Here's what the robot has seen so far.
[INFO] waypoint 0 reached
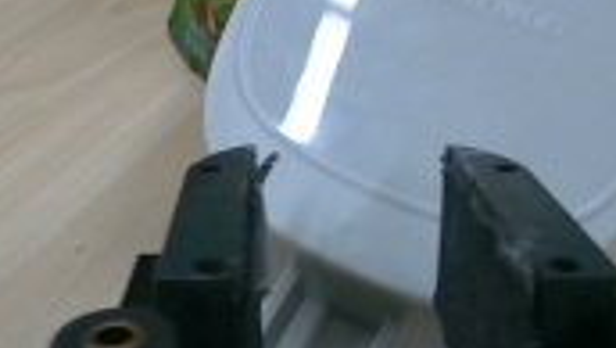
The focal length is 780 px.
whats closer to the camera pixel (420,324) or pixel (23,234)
pixel (420,324)
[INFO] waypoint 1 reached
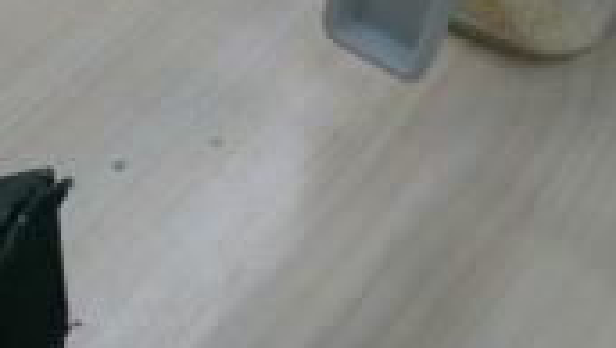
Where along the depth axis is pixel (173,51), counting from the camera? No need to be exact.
about 0.17m
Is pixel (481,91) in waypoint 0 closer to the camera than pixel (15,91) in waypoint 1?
yes
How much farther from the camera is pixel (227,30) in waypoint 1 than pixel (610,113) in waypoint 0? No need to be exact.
0.05m
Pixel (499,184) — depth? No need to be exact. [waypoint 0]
about 0.09m
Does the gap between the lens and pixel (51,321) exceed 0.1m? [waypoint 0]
yes
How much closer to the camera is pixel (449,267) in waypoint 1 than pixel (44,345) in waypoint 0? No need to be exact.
0.07m
